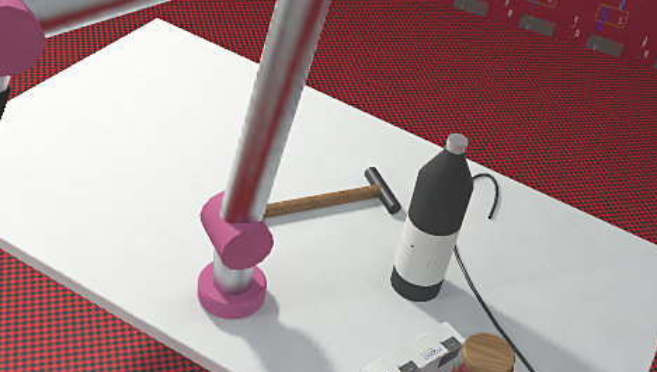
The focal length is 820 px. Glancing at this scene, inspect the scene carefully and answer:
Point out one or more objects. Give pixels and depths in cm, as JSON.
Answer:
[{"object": "bottle", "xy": [433, 222], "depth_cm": 125.9}, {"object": "hammer", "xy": [340, 198], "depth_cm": 151.9}]

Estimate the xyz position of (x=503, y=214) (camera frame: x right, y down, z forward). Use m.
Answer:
(0.338, 0.054, 1.580)

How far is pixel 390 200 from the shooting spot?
1527 millimetres

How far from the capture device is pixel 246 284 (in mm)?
1285

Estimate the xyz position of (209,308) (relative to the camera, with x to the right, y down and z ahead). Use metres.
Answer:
(-0.185, 0.191, 1.286)

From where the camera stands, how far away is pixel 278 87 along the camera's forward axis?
106.4 cm

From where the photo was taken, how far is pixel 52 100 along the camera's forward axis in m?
1.662

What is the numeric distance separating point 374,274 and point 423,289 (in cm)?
9.8

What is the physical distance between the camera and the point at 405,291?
1.368 m

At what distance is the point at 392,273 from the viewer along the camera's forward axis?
4.574ft

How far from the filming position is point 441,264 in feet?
4.346

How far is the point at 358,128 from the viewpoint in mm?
1729
